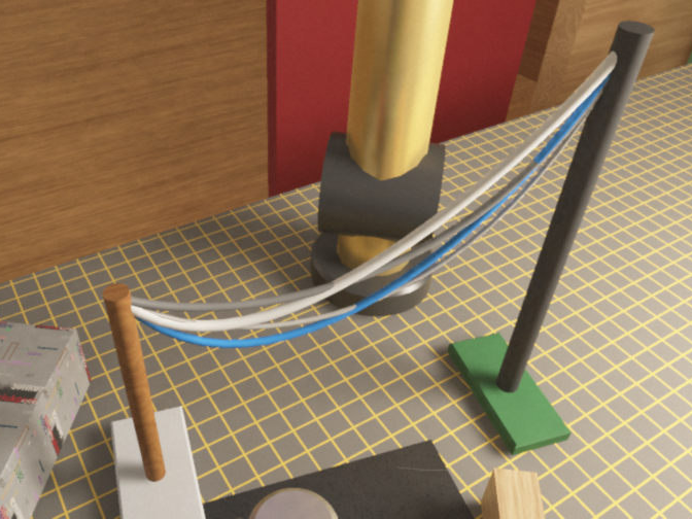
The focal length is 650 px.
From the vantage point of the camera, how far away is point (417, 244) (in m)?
0.648

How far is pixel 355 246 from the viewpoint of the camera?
661 mm

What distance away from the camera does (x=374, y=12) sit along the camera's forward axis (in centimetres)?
52.7

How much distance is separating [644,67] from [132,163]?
5.675ft

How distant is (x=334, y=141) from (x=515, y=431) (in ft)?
1.008

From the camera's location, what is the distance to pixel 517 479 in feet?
1.627

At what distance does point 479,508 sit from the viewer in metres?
0.529

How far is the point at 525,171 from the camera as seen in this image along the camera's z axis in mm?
437

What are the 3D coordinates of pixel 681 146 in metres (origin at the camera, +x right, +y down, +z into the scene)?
(0.494, -0.167, 0.997)

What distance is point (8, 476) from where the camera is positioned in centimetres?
44.9

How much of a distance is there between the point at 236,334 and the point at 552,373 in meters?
0.310

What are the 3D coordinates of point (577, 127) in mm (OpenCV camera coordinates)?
(147, -84, 427)

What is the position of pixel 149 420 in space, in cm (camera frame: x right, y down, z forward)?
(-13.9, 11.5, 45.8)

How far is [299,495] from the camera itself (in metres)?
0.379

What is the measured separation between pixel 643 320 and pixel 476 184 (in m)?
0.376

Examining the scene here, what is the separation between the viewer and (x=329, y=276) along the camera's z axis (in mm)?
674
